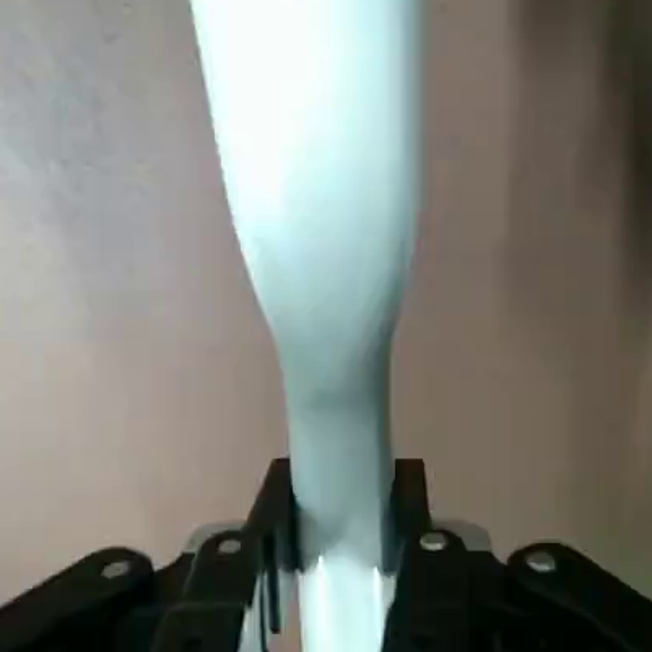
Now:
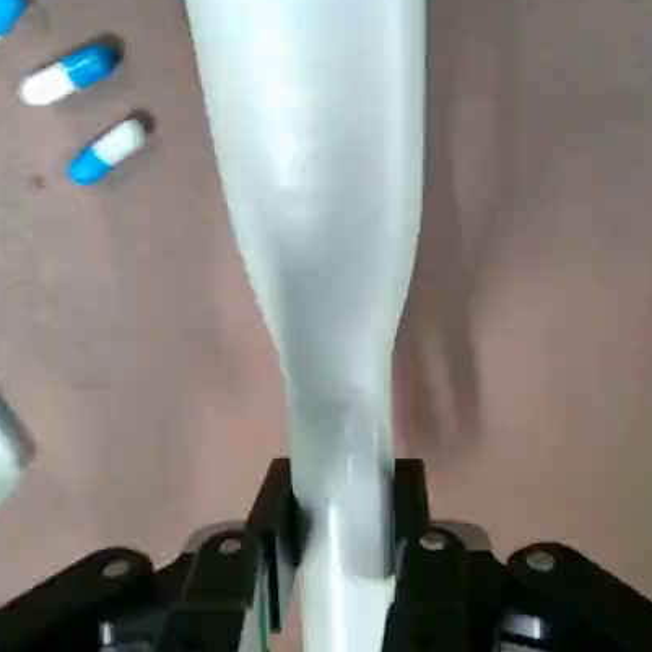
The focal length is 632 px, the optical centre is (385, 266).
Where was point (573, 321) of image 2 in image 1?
[103, 351]
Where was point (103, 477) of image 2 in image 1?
out of view
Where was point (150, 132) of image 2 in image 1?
out of view
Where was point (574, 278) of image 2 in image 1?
[96, 323]
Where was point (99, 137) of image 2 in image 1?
out of view
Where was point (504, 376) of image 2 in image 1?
[64, 377]
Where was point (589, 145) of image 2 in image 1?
[84, 242]
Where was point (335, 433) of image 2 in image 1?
moved
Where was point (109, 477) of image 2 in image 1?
out of view
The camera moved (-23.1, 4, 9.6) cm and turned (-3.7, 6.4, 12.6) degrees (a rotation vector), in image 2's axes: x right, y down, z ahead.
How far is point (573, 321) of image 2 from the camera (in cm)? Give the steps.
Match in image 1: (103, 351)
Lens distortion: small
Without the rotation = (103, 351) rotated by (3.7, -6.4, -12.6) degrees = (40, 384)
Shift in x = 40 - 573 = -533 px
Pixels from centre = 40 - 385 = -345 px
Depth = (focal length × move right - pixels from centre × move ahead) / shift = (632 × (-23.1) - (-345) × 9.6) / (-533) = (-14599.2 - (-3312)) / (-533) = -11287.2 / (-533) = 21.2 cm
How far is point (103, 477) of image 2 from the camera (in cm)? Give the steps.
Match in image 1: out of view, so can't triangulate
Estimated depth ≈ 20.5 cm
